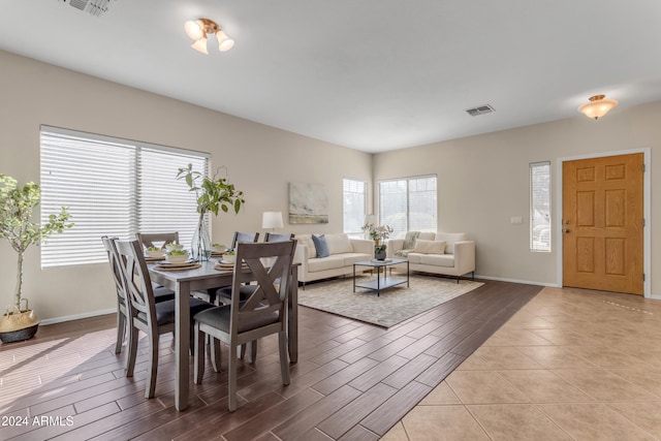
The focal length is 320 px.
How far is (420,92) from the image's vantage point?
4.02 meters

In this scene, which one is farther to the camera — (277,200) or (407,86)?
(277,200)

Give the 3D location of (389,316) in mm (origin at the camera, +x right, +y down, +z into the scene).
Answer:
(668, 1081, 3566)

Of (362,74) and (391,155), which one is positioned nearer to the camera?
(362,74)

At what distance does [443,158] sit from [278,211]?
350 centimetres

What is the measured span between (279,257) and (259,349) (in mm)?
1159

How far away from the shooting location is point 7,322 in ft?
9.40

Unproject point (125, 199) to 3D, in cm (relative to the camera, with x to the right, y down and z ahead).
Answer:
(-252, -25, 390)

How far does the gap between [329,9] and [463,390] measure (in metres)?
2.89

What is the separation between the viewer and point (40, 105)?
3287 millimetres

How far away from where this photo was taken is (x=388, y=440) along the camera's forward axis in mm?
1592

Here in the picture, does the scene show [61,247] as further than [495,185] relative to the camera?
No

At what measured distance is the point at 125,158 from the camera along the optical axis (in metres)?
3.89

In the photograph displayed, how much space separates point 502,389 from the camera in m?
2.07

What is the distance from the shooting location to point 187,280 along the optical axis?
6.13 ft

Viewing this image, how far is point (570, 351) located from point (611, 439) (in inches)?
48.0

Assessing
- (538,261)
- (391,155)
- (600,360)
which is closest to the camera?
(600,360)

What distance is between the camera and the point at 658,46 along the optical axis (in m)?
2.97

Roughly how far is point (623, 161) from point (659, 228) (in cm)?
104

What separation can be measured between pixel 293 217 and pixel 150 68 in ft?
10.4

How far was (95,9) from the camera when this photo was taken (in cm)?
246

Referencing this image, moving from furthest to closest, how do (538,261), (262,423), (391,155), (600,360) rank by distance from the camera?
(391,155)
(538,261)
(600,360)
(262,423)

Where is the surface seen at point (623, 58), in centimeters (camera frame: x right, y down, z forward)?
(293, -162, 317)
